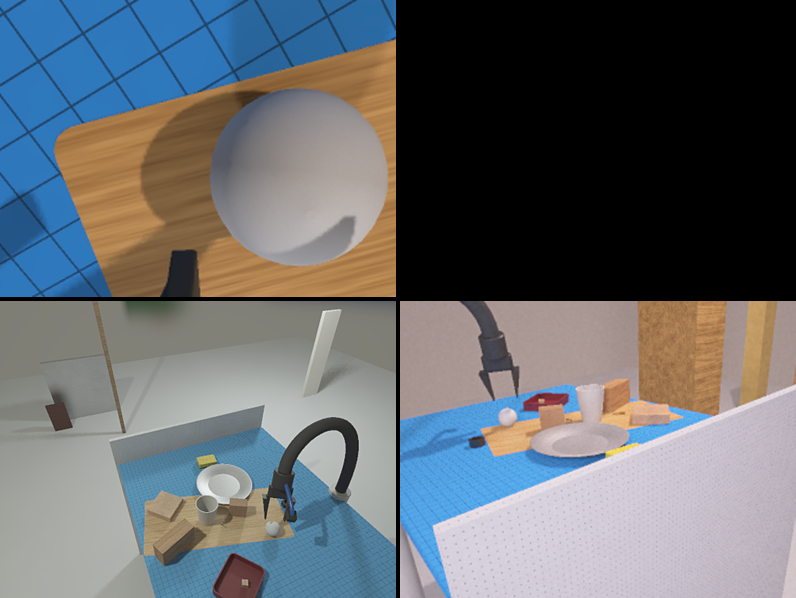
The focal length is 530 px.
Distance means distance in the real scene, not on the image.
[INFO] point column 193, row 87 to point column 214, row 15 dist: 2.6 cm
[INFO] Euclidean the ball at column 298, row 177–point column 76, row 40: 9.4 cm
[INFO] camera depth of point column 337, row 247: 15.3 cm
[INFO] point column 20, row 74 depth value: 19.4 cm
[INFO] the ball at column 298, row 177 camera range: 14.3 cm
